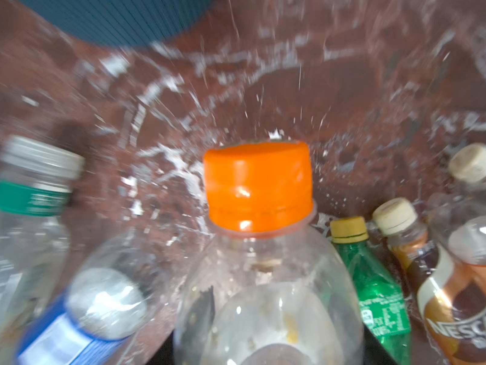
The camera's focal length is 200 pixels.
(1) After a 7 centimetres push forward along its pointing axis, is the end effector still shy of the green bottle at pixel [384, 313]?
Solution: No
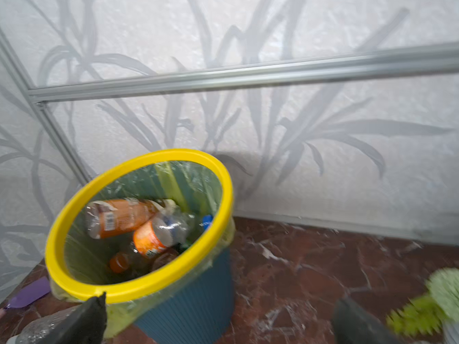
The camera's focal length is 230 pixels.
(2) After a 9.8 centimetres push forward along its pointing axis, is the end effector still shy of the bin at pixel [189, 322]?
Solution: Yes
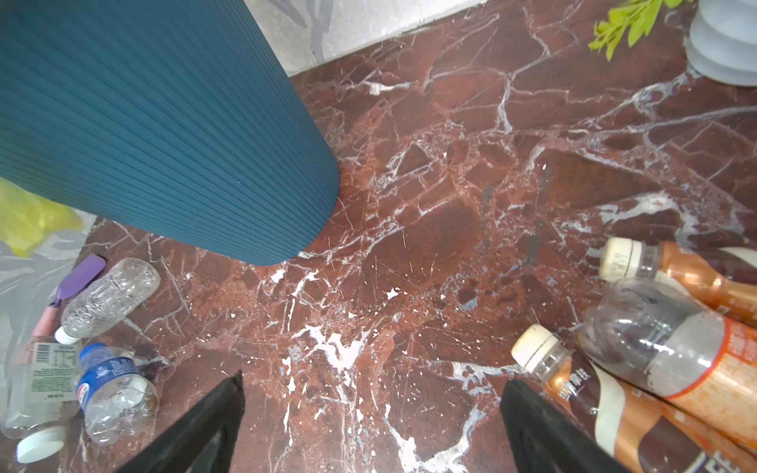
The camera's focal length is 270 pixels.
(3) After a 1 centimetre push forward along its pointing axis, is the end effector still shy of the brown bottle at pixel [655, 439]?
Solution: Yes
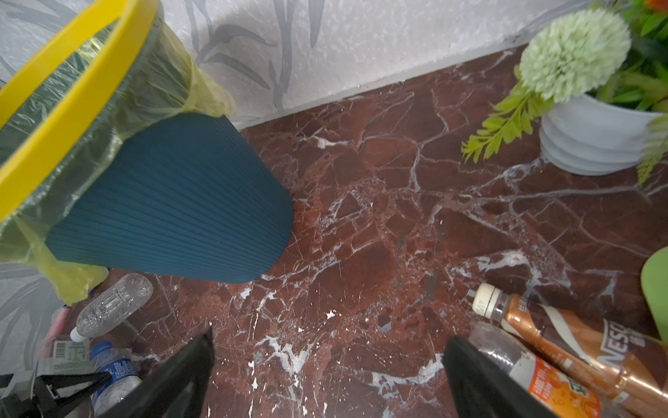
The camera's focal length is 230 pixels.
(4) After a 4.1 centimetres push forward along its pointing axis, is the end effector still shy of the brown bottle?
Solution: Yes
